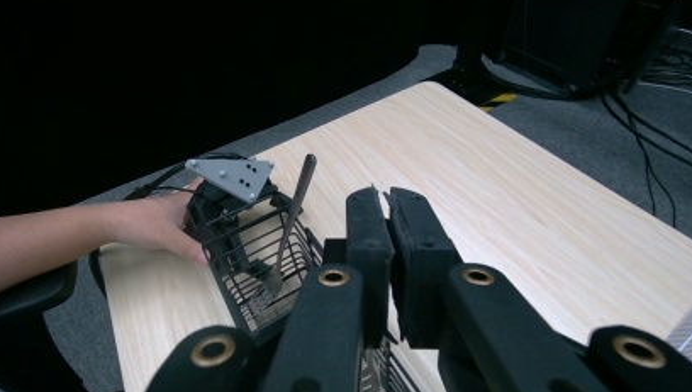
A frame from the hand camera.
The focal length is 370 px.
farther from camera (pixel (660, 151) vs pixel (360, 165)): pixel (660, 151)
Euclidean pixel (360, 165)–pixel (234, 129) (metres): 0.843
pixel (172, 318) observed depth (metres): 0.407
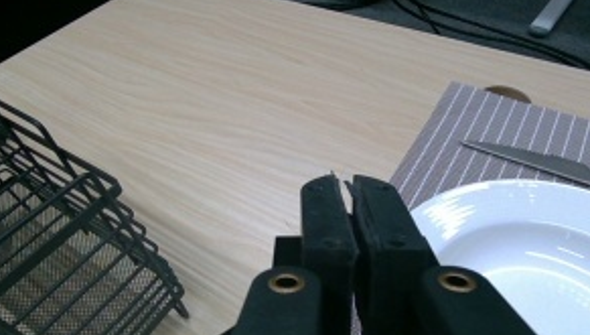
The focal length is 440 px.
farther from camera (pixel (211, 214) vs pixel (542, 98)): pixel (542, 98)
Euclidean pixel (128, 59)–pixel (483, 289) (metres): 0.534
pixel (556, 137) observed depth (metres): 0.370
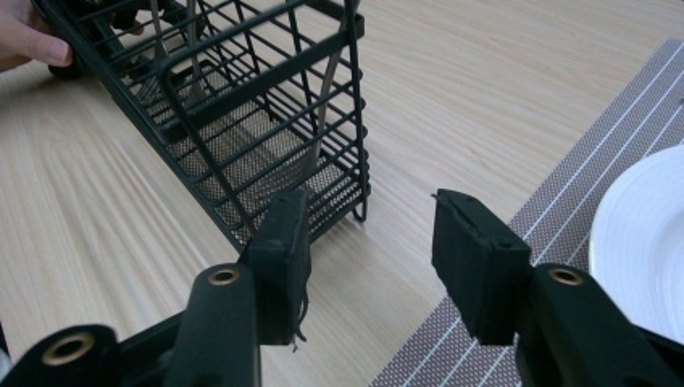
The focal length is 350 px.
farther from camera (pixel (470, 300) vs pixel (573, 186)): pixel (573, 186)
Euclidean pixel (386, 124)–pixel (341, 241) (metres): 0.107
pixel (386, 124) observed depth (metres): 0.276
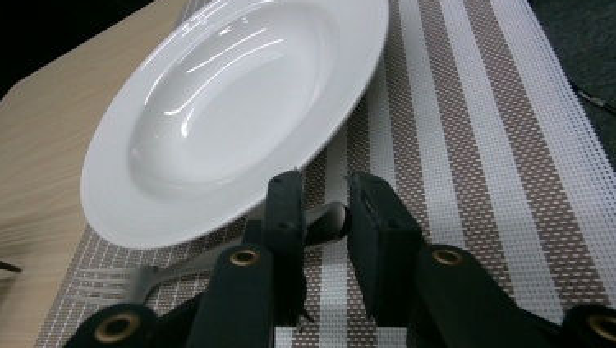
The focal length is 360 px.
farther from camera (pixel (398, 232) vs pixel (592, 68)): pixel (592, 68)
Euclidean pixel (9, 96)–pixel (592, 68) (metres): 1.170
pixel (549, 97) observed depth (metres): 0.145
